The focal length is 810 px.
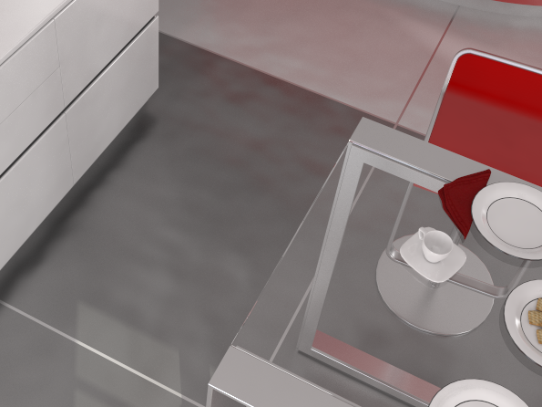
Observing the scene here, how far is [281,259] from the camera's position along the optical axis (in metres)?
1.68

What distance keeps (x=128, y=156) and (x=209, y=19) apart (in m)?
0.93

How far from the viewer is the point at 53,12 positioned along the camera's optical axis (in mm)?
2294

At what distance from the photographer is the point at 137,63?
2.97 meters

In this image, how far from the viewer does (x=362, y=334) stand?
159 centimetres

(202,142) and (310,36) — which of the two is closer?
(202,142)

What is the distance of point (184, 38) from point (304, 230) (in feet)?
6.87

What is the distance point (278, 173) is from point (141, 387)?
1.02 m

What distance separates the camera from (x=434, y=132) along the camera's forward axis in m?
2.34

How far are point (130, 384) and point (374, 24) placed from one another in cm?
212

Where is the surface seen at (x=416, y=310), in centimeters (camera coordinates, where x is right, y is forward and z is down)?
(29, 164, 21)

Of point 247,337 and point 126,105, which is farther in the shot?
point 126,105

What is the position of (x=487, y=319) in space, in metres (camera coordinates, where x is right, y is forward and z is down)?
(0.43, 1.65, 0.23)

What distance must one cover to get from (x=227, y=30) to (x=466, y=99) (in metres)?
1.55

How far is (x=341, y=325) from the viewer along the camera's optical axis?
160 centimetres

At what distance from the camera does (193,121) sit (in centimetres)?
329

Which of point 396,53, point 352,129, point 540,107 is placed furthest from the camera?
point 396,53

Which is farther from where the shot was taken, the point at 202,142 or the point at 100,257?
the point at 202,142

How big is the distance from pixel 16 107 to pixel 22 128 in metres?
0.09

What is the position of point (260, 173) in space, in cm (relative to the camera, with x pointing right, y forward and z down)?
(-4, 315, -12)

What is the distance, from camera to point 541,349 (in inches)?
63.6

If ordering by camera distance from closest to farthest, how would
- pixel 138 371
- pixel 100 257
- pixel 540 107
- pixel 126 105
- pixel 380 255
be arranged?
pixel 380 255, pixel 540 107, pixel 138 371, pixel 100 257, pixel 126 105

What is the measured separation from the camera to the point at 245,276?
285cm
